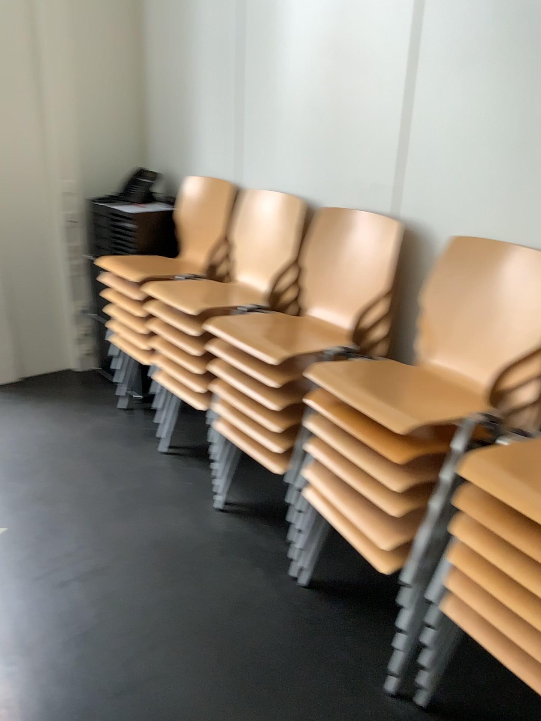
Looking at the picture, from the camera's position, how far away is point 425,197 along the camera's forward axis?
1978mm

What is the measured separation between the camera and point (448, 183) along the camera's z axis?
1.89 m

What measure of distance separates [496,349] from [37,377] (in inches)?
111

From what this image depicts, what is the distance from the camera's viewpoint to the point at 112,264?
2.78 m

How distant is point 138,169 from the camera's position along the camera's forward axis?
11.7 feet

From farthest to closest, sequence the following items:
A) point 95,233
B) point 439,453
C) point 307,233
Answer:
point 95,233 > point 307,233 > point 439,453

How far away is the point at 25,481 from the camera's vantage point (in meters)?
2.62

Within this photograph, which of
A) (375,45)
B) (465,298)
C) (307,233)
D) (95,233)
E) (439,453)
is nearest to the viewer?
(439,453)

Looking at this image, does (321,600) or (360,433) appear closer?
(360,433)

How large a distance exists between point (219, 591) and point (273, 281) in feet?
3.97

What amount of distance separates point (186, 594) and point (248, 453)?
1.70ft

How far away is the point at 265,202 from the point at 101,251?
121 cm

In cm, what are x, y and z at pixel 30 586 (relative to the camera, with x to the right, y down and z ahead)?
(-82, 80, 206)

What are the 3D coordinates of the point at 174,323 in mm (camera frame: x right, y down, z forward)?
(-384, -116, 2432)

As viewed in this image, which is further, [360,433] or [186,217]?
[186,217]

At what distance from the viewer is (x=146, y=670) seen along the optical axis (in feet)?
5.81

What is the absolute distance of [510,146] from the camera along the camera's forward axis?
170cm

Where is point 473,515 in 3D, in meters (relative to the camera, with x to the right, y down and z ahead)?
(0.47, 0.37, 1.38)

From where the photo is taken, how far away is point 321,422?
1814 mm

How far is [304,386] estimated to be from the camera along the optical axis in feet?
6.21

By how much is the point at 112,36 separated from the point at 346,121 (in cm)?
173

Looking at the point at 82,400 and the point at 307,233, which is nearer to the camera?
the point at 307,233

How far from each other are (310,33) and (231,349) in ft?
3.88
